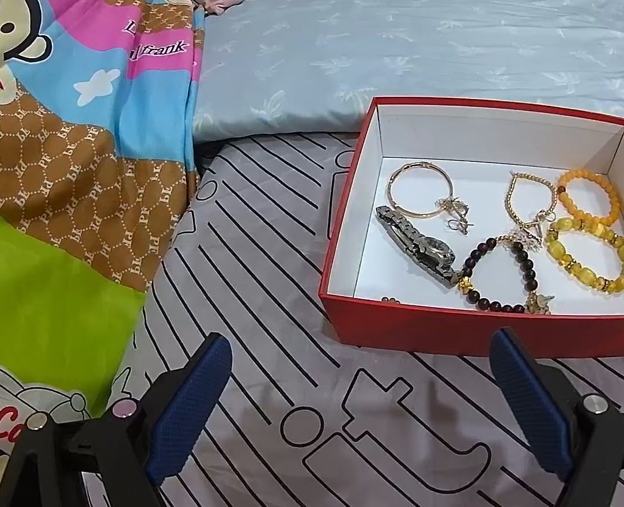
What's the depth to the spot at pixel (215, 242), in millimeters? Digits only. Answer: 295
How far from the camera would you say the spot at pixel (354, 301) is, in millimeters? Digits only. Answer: 164
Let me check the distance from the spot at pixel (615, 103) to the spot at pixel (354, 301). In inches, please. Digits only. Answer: 13.6
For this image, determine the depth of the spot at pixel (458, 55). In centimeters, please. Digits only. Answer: 33.9
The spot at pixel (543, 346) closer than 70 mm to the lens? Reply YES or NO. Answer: NO
